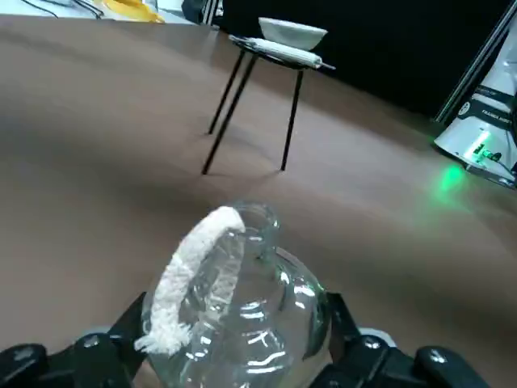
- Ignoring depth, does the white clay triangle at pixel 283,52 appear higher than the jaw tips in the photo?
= yes
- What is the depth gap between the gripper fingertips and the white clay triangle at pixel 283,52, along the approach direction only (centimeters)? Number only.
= 15.0
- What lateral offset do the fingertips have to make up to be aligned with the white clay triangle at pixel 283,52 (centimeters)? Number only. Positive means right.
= 2.8
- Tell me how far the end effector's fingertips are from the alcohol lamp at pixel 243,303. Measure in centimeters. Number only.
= 3.6
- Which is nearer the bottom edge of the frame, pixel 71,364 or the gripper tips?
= pixel 71,364
